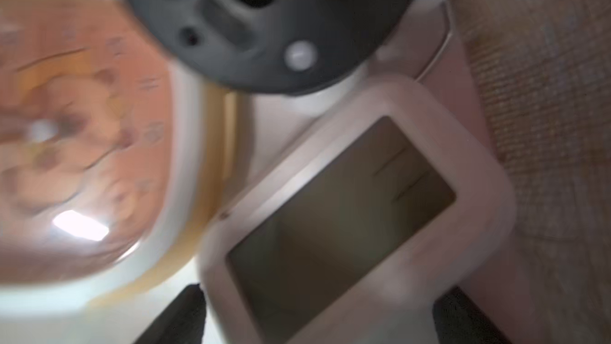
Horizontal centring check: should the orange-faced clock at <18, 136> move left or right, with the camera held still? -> right
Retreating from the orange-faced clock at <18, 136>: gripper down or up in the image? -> down
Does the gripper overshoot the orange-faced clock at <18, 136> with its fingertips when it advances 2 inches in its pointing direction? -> Yes
